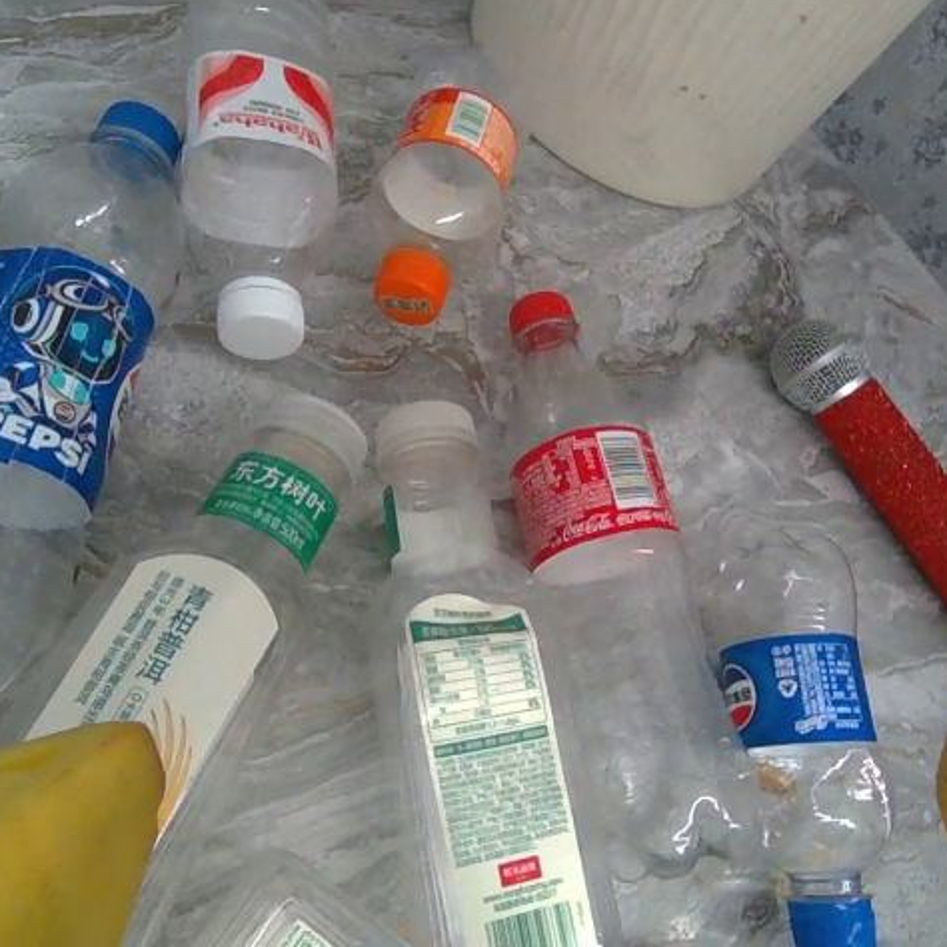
[request] From the camera's view, which side of the small blue-labelled bottle at pixel (796, 696), right or left, is nearer to the gripper? Format: JSON
[reply] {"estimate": "left"}
[request] Suppose the camera were aimed squarely at the Pepsi bottle at pixel (26, 370). Which way, right or left, should it pan to center the red-capped Coca-Cola bottle at pixel (586, 530)? Format: JSON
[reply] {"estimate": "right"}
[request] If a robot cleared objects in order of distance from the camera, nearest first, would the Pepsi bottle at pixel (26, 370) be cleared before the red microphone at pixel (936, 516)? Format: JSON
[reply] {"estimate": "yes"}
[request] Sharing only one half of the picture, left or right, which half would mostly show the Pepsi bottle at pixel (26, 370)? Format: JSON
[reply] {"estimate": "left"}
[request] Imagine showing someone this image flipped left-to-right; which object would they see farther right, the red microphone at pixel (936, 516) or the red-capped Coca-Cola bottle at pixel (586, 530)? Format: JSON
[reply] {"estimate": "the red-capped Coca-Cola bottle"}
[request] To get farther from the red microphone at pixel (936, 516), which way should the gripper slide sideways in the camera's view, right or left? Format: JSON
[reply] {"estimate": "left"}
